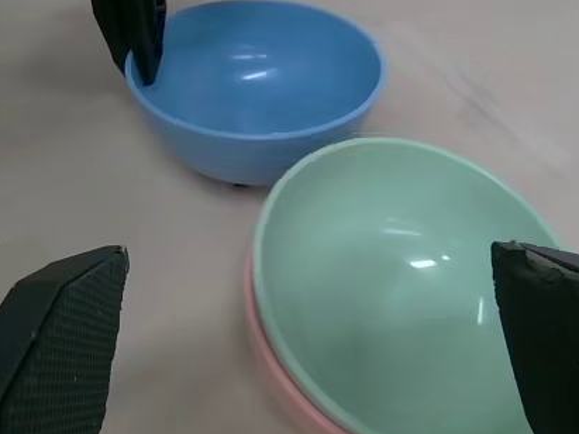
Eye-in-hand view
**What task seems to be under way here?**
The bowls seem to be getting stacked inside one another.

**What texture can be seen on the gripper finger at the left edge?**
It has a fine, grid-like ridged texture.

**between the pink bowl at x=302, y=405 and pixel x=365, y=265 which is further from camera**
pixel x=365, y=265

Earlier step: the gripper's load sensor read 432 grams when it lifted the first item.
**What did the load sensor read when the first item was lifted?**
432 grams

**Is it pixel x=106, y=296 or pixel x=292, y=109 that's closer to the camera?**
pixel x=106, y=296

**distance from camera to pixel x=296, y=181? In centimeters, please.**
~23.8cm

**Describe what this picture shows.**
A close view from a gripper shows a light green bowl sitting in a pink one, with a blue bowl behind them and a dark object at its rim, all on a pale surface.

